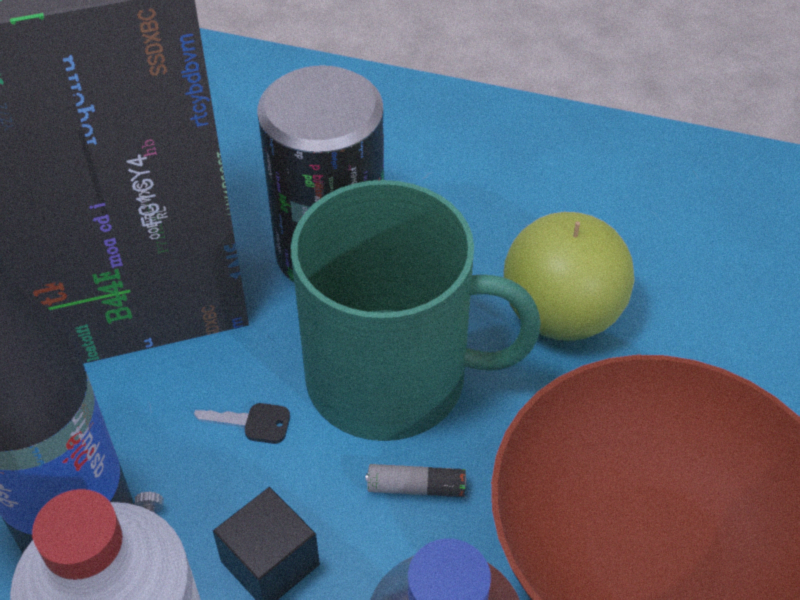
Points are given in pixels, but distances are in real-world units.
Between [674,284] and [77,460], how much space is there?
361 mm

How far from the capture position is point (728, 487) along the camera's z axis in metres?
0.586

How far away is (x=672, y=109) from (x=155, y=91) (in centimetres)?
146.8

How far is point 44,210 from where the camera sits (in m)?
0.549

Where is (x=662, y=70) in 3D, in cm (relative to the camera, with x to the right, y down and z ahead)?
(43.9, -38.3, 191.9)

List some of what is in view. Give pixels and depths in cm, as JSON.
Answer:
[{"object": "battery", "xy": [416, 480], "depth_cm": 58.3}, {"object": "mug", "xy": [384, 272], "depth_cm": 63.8}]

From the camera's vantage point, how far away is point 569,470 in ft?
1.933

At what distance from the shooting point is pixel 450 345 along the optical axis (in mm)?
572

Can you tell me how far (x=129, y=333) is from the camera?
636 mm

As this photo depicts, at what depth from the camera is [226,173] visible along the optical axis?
73.9 centimetres

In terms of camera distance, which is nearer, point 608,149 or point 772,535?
point 772,535

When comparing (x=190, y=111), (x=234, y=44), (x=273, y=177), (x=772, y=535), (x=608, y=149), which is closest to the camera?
(x=190, y=111)

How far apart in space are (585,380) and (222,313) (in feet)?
0.677

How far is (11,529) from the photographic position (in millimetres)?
543

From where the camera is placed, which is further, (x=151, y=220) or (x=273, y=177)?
(x=273, y=177)

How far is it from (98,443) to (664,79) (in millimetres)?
1562

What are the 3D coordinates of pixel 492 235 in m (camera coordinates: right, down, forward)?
(0.057, -0.040, 0.706)

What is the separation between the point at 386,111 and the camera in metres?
0.776
